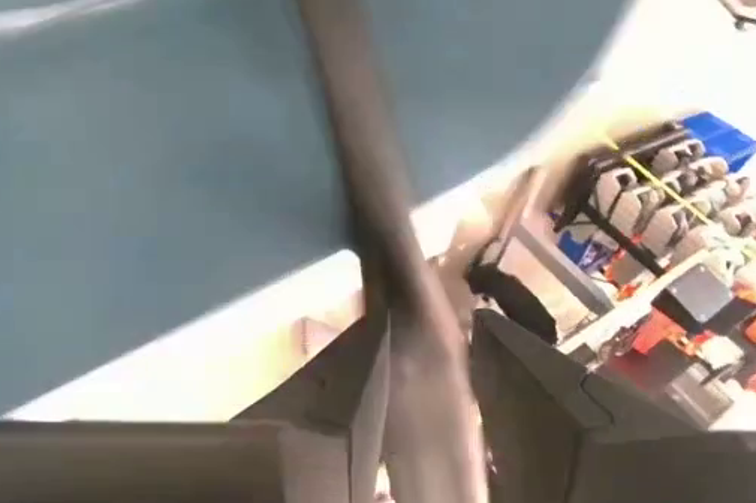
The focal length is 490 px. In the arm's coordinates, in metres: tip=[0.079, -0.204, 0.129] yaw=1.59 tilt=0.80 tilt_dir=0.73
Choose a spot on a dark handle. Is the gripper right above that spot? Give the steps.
Dark handle: at (369, 198)
Where the gripper would land: (364, 234)
Error right in the picture ≈ 0.005 m
Error up in the picture ≈ 0.005 m
Picture right, in the arm's axes = (cos(yaw), sin(yaw)) = (cos(1.59), sin(1.59)) = (-0.019, 1.000)
Picture up, in the arm's axes = (-sin(yaw), cos(yaw)) = (-1.000, -0.019)
Move = error right * picture right + error up * picture up = 0.005 * (-0.019, 1.000) + 0.005 * (-1.000, -0.019) = (-0.005, 0.005) m
Goal = tip + move = (0.079, -0.204) + (-0.005, 0.005) = (0.074, -0.199) m
Distance to move = sqrt((-0.005)^2 + 0.005^2) = 0.007 m
Lined up (within 0.02 m)? 0.007 < 0.02, so yes
